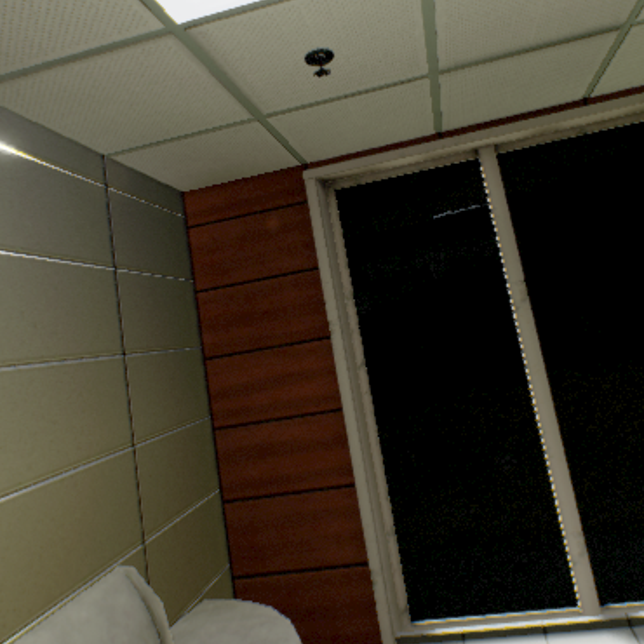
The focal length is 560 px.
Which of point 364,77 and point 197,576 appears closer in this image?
point 364,77

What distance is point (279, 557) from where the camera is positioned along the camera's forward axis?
13.5 ft

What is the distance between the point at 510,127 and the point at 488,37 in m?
1.25

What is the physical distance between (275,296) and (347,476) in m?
1.33

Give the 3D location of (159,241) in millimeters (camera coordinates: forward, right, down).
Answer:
(3819, -1110, -578)

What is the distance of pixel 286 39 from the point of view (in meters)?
2.28

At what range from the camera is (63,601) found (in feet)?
8.57

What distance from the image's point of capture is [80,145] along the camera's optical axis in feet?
10.2

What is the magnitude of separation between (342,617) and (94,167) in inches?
129

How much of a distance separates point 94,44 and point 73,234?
111cm

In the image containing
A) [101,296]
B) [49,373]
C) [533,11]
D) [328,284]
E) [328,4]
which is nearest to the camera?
[328,4]

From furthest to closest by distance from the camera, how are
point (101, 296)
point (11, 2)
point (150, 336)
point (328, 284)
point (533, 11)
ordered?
point (328, 284), point (150, 336), point (101, 296), point (533, 11), point (11, 2)

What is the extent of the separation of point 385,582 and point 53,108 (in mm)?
3466

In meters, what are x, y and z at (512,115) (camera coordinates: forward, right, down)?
(3.69, 1.34, -1.46)

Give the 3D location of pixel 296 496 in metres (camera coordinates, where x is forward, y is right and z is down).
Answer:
(4.07, -0.17, 1.17)

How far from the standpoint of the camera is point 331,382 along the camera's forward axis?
4008 mm

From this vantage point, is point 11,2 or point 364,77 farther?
point 364,77

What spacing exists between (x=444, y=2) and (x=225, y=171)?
2.13 metres

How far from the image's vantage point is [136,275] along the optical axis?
3.49m

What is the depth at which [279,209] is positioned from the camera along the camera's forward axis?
4.09 m

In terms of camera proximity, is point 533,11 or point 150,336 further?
point 150,336

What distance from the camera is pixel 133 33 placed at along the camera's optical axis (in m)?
2.09

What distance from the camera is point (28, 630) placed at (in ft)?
7.93
